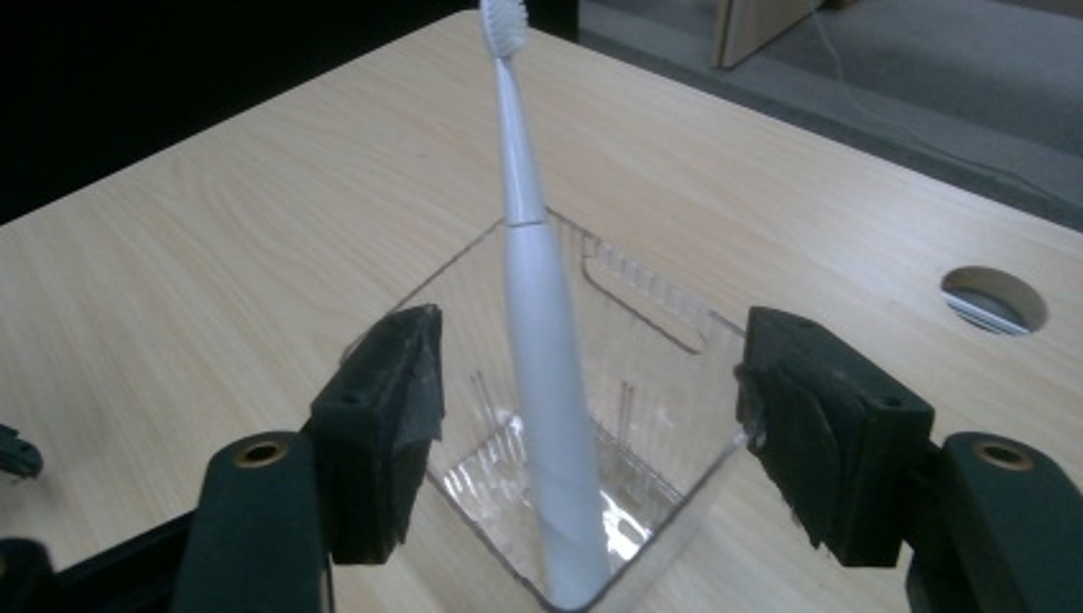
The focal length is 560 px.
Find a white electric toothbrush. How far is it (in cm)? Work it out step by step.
Position in the image: (542, 384)
Endpoints: (507, 306), (570, 297)
Apparent span = √((570 - 507)² + (306 - 297)²) = 64 px
Actual span ≈ 2.2 cm
Depth = focal length · actual span / apparent span = 560 · 2.2 / 64 = 19.2 cm
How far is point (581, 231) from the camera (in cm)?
19.0
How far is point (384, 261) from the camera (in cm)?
35.6
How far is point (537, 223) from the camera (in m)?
0.189
